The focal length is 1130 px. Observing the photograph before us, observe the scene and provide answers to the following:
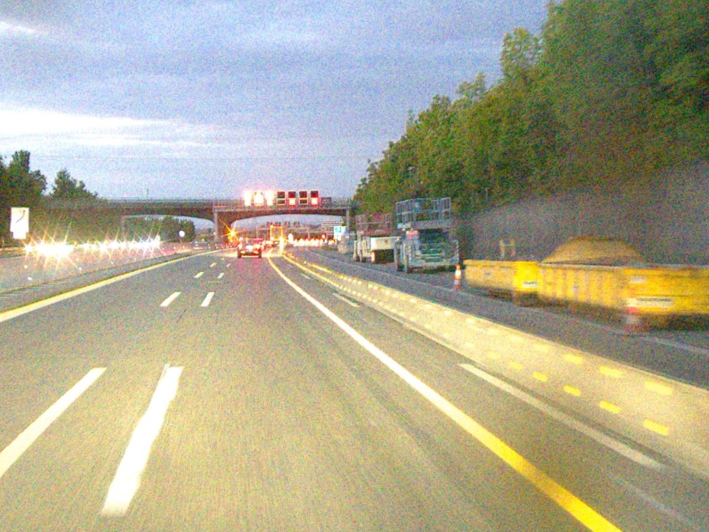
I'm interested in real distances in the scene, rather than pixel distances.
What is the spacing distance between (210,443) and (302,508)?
6.80 feet

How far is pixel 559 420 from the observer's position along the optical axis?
32.3 feet

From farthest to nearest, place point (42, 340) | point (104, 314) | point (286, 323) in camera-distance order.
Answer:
point (104, 314) → point (286, 323) → point (42, 340)

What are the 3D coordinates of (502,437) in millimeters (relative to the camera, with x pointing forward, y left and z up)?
(8743, -1121, -1244)

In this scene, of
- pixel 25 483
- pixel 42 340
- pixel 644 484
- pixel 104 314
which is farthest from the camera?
pixel 104 314

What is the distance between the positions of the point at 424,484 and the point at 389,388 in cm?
452

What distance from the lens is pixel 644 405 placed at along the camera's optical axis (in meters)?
8.84

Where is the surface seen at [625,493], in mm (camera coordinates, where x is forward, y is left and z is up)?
(6964, -1615, -1299)

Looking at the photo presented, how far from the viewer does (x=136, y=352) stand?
47.9 feet

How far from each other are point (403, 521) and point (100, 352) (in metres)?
9.09

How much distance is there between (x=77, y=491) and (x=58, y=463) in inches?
32.7

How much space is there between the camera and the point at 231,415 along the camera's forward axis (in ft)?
31.4

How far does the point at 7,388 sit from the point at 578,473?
6.02m

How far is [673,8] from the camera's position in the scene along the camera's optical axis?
110 ft

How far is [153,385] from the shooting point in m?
11.3

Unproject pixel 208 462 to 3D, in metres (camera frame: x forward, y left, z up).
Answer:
(7.60, 0.99, -1.27)

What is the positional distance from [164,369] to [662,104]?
25259 mm

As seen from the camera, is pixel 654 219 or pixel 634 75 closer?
pixel 654 219

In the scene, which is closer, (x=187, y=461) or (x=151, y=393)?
(x=187, y=461)

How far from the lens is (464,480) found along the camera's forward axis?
7271mm

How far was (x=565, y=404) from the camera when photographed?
1069 cm

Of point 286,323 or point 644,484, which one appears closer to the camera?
point 644,484

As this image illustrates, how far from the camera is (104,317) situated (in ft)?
67.4
